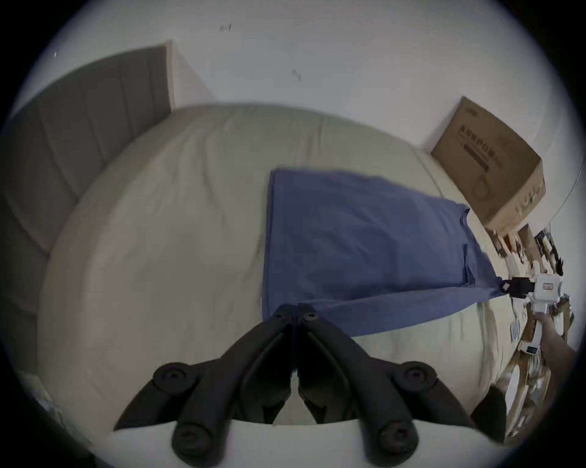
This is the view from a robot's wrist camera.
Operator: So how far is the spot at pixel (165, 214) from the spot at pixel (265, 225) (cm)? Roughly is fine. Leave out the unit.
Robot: 17
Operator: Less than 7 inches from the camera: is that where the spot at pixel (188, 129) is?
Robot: no
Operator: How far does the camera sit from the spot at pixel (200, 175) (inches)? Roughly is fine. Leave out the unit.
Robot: 12
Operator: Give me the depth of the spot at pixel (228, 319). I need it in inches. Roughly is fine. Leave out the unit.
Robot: 7
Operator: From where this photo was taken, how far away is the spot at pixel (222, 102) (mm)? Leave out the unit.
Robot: 617
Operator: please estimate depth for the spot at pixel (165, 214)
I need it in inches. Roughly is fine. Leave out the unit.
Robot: 9
